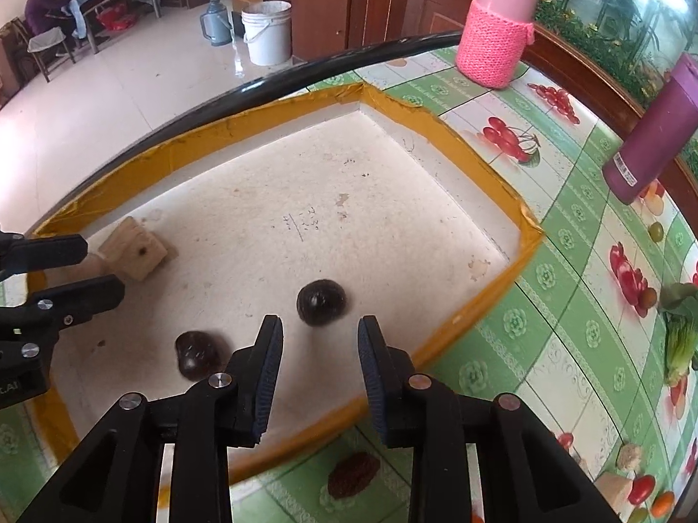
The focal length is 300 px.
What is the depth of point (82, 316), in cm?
10.4
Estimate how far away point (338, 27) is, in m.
1.12
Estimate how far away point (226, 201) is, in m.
0.20
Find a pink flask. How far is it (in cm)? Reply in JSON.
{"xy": [499, 23], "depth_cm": 21.2}
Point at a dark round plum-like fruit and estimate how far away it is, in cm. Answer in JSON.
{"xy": [321, 300], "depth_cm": 14.8}
